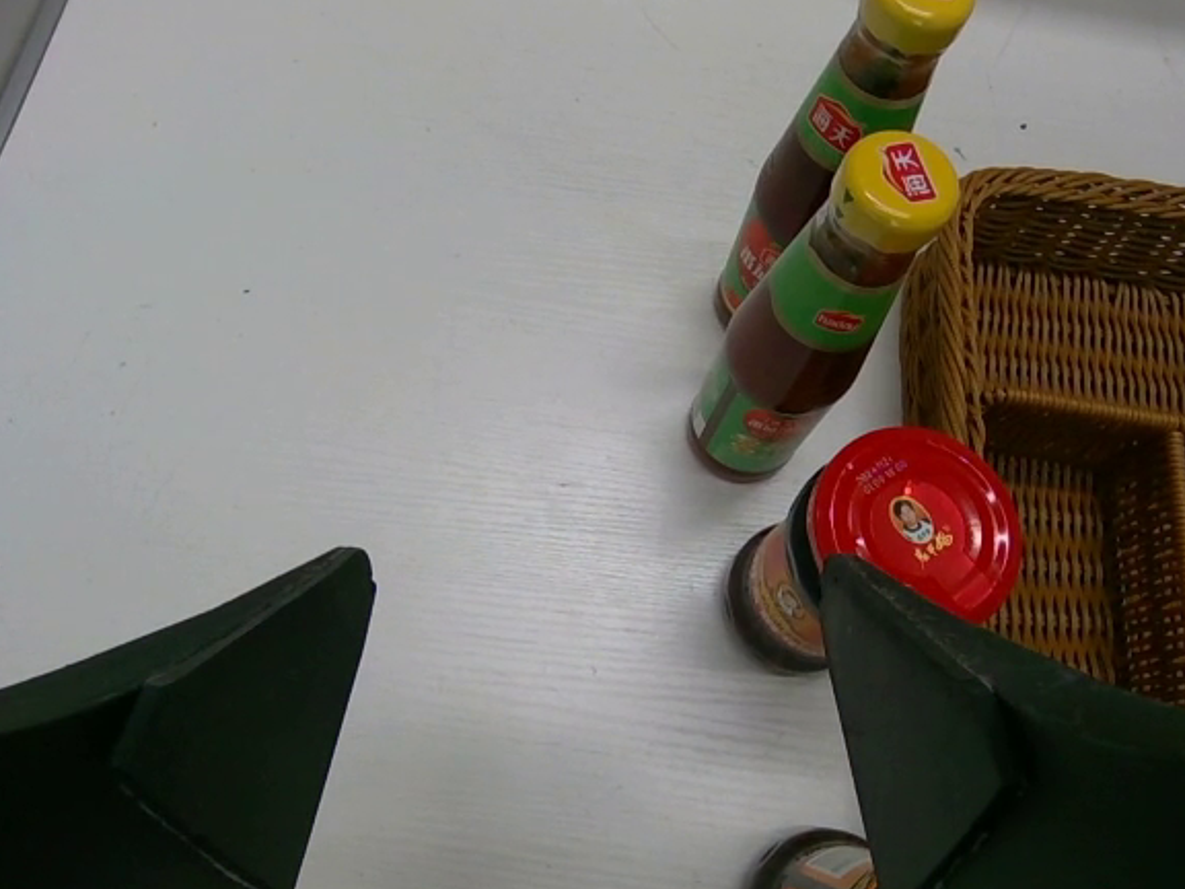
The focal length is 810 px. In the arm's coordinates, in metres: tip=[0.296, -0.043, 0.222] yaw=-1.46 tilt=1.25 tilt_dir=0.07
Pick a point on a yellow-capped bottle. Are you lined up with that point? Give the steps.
Yellow-capped bottle: pixel (803, 332)
Going straight down, the gripper lands at: (543, 693)
Offset right in the image ≈ 0.076 m
Offset up in the image ≈ 0.103 m
Image right, in the arm's axes = (cos(yaw), sin(yaw)) = (cos(-1.46), sin(-1.46)) = (0.111, -0.994)
Image up, in the arm's axes = (-sin(yaw), cos(yaw)) = (0.994, 0.111)
Move = offset right * image right + offset up * image up = 0.076 * (0.111, -0.994) + 0.103 * (0.994, 0.111) = (0.111, -0.064) m
New position = tip + move = (0.296, -0.043) + (0.111, -0.064) = (0.407, -0.107) m
Length of the move = sqrt(0.111^2 + (-0.064)^2) = 0.128 m
Lined up (within 0.02 m)? 0.128 >= 0.02, so no
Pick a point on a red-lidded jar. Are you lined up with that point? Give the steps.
Red-lidded jar: pixel (908, 501)
Going straight down, the gripper lands at: (543, 693)
Offset right in the image ≈ 0.102 m
Offset up in the image ≈ 0.044 m
Image right, in the arm's axes = (cos(yaw), sin(yaw)) = (cos(-1.46), sin(-1.46)) = (0.111, -0.994)
Image up, in the arm's axes = (-sin(yaw), cos(yaw)) = (0.994, 0.111)
Move = offset right * image right + offset up * image up = 0.102 * (0.111, -0.994) + 0.044 * (0.994, 0.111) = (0.055, -0.097) m
New position = tip + move = (0.296, -0.043) + (0.055, -0.097) = (0.351, -0.140) m
Length of the move = sqrt(0.055^2 + (-0.097)^2) = 0.112 m
Lined up (within 0.02 m)? 0.112 >= 0.02, so no
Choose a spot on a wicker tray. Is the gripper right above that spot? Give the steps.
Wicker tray: pixel (1076, 305)
Going straight down, the gripper lands at: (543, 693)
Offset right in the image ≈ 0.274 m
Offset up in the image ≈ 0.204 m
Image right, in the arm's axes = (cos(yaw), sin(yaw)) = (cos(-1.46), sin(-1.46)) = (0.111, -0.994)
Image up, in the arm's axes = (-sin(yaw), cos(yaw)) = (0.994, 0.111)
Move = offset right * image right + offset up * image up = 0.274 * (0.111, -0.994) + 0.204 * (0.994, 0.111) = (0.233, -0.250) m
New position = tip + move = (0.296, -0.043) + (0.233, -0.250) = (0.529, -0.293) m
Length of the move = sqrt(0.233^2 + (-0.250)^2) = 0.342 m
Lined up (within 0.02 m)? 0.342 >= 0.02, so no
